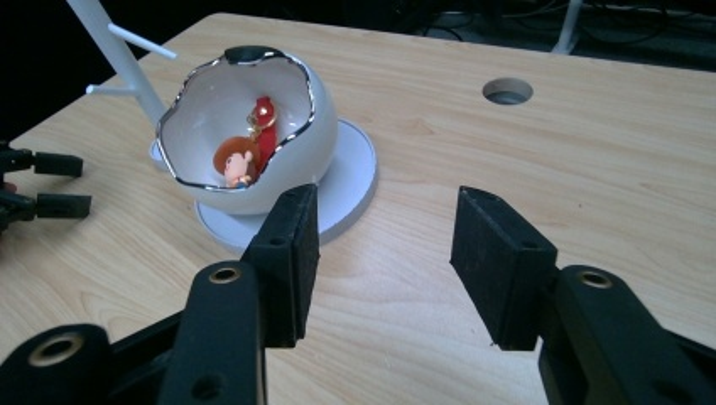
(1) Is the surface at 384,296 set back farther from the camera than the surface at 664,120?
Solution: No
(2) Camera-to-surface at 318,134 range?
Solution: 0.256 m
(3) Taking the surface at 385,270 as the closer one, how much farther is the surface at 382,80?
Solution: 0.162 m
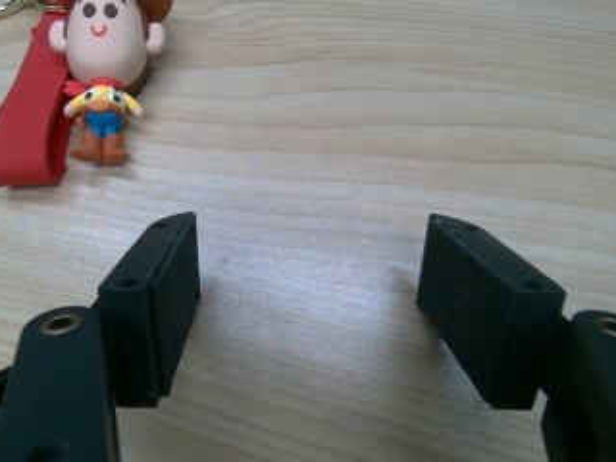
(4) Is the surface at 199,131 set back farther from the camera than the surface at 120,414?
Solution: Yes
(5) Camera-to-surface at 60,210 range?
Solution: 0.115 m
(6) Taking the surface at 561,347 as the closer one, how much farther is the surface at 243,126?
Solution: 0.069 m
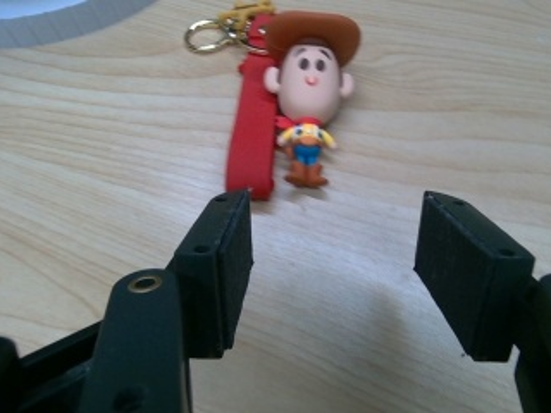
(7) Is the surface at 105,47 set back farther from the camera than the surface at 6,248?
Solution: Yes
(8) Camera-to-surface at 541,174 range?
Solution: 0.140 m
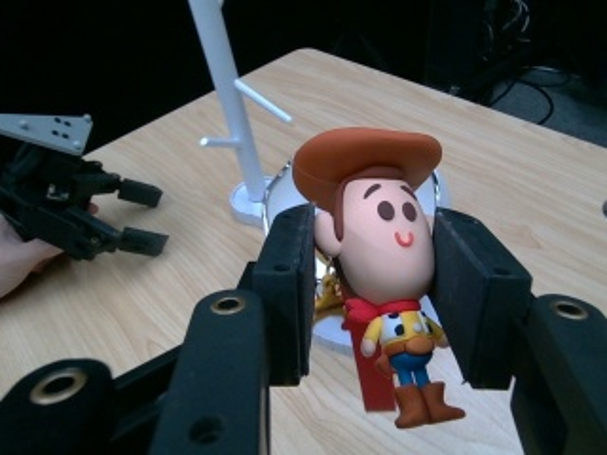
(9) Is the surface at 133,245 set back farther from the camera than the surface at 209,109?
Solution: No
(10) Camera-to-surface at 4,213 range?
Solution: 0.350 m
